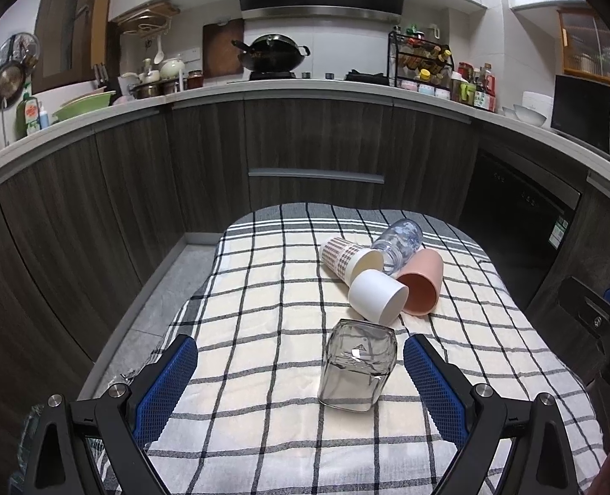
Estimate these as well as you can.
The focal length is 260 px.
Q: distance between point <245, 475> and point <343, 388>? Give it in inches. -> 5.2 inches.
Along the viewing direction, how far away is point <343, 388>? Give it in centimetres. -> 20.8 centimetres.
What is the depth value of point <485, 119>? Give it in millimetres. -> 728 millimetres.
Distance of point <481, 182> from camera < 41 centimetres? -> Nope.
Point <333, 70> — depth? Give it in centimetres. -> 123.8 centimetres.
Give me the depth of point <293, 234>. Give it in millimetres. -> 535 millimetres.
